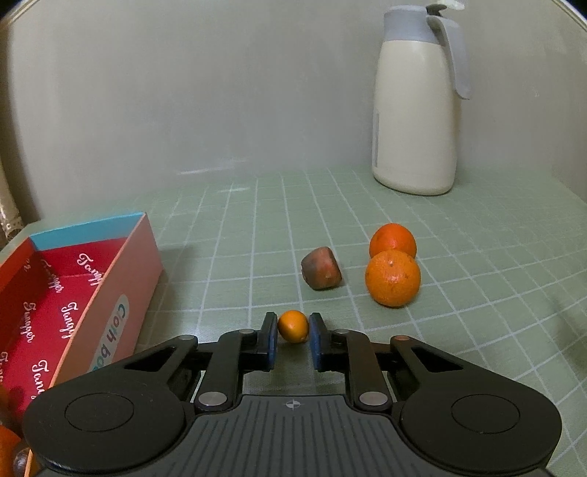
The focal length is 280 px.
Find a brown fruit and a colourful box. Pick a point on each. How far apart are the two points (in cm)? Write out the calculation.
Brown fruit: at (321, 272), depth ≈ 18.9 cm
Colourful box: at (78, 287), depth ≈ 21.0 cm
Offset across the image ≈ 23.3 cm
Depth offset = 21.0 - 18.9 = 2.1 cm
Straight-line distance = √(offset across the image² + depth offset²) = √(23.3² + 2.1²) = 23.4 cm
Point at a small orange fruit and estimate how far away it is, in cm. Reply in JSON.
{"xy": [292, 323], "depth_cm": 14.9}
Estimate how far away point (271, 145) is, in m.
0.419
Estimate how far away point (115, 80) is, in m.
0.327
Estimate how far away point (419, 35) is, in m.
0.226
